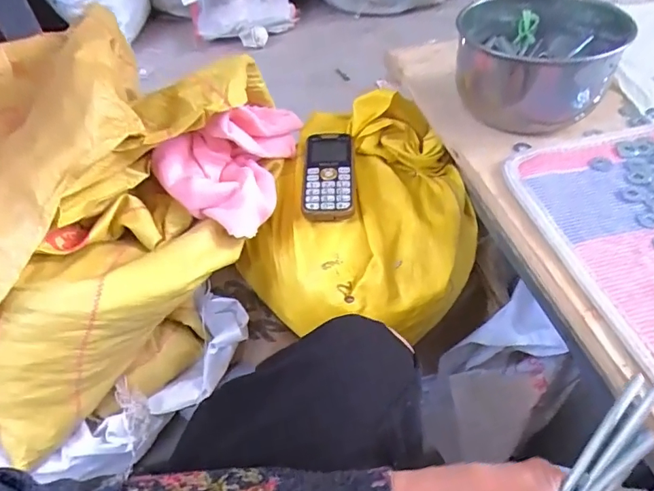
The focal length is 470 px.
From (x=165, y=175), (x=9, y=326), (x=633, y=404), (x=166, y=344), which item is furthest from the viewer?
(x=166, y=344)

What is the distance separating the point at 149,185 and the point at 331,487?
359 millimetres

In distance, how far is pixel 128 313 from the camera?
43.2cm

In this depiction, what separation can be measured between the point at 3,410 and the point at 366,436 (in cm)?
35.9

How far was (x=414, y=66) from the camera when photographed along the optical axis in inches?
27.25

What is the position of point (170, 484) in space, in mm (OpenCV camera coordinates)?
(-98, 149, 294)

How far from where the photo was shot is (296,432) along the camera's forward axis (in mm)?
345

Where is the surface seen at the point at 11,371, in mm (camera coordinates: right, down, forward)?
(-289, 115, 434)

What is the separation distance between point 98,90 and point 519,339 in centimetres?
47.7

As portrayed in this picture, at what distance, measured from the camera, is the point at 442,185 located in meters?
0.581

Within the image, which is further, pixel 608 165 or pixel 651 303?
pixel 608 165

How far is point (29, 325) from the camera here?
41.9 cm

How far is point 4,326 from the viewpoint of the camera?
416 mm

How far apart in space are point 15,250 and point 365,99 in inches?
16.44

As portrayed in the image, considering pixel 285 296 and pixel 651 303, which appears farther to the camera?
pixel 285 296

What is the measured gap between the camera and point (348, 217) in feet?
1.691

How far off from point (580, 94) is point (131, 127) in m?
0.436

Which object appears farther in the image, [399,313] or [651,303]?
[399,313]

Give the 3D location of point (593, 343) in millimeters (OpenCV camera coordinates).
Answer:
(193, 71, 338)

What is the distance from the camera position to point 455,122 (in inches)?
21.43

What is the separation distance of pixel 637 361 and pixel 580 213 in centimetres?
14.1

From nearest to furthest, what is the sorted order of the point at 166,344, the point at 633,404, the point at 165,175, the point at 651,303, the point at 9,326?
1. the point at 633,404
2. the point at 651,303
3. the point at 9,326
4. the point at 165,175
5. the point at 166,344

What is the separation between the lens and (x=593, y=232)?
1.277 feet
